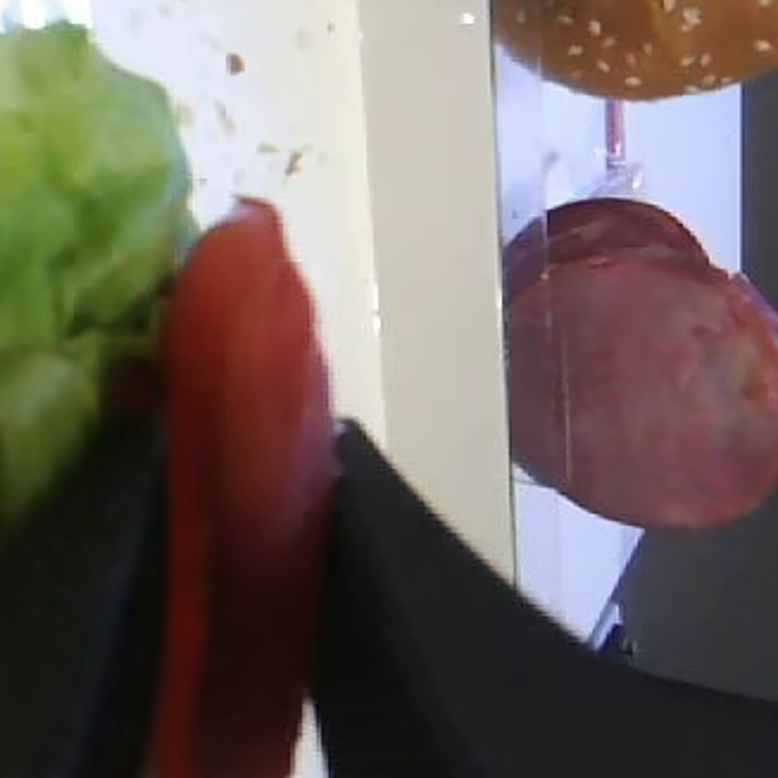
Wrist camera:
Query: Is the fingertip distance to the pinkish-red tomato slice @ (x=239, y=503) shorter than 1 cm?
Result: nope
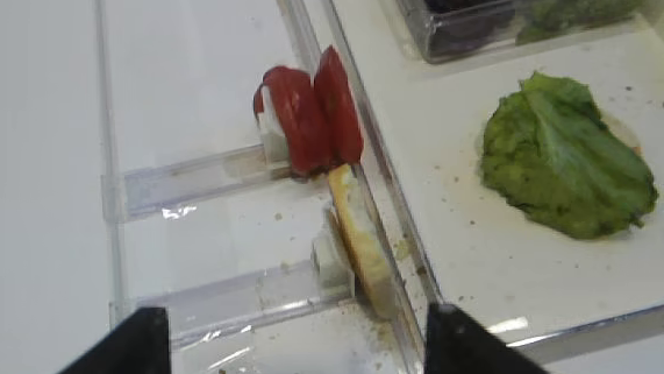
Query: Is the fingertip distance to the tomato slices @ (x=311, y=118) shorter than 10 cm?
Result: nope
